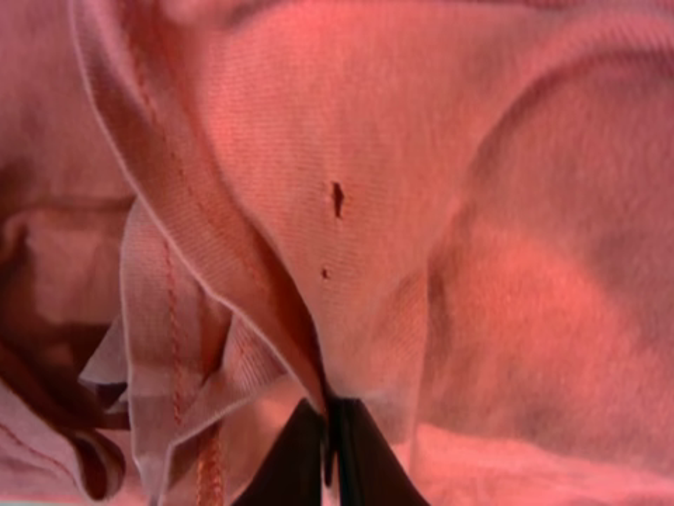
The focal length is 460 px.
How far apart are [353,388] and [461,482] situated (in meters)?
0.05

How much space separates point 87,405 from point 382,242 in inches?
2.98

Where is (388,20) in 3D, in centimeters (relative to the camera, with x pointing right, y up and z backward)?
(1.0, 4.3, -8.4)

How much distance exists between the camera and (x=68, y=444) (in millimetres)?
94

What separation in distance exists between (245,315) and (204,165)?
3.0 cm

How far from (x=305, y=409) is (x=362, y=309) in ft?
0.07

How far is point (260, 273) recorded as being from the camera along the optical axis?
91mm

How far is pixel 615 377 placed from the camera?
9.4 cm

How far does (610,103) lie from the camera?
3.37 inches

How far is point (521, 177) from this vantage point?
9.1 cm

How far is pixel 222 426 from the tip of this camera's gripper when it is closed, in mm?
25

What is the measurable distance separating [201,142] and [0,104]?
0.05 metres

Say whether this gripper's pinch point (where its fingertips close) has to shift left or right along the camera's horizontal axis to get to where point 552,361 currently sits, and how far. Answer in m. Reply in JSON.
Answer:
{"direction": "right", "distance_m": 0.045}

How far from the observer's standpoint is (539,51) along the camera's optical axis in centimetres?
8.5

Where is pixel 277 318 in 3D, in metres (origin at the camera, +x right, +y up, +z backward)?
(-0.012, -0.013, -0.090)

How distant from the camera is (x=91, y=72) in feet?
0.29

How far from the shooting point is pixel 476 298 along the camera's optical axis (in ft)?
0.31

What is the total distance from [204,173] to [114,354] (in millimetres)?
44

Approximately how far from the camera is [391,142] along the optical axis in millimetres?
87

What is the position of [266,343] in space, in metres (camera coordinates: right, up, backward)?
(-0.014, -0.018, -0.090)

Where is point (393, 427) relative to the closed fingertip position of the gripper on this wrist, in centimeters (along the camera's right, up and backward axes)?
(1.2, -0.2, -0.2)

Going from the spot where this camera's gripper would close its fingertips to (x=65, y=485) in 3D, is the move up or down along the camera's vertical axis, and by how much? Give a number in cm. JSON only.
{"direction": "down", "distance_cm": 1.7}
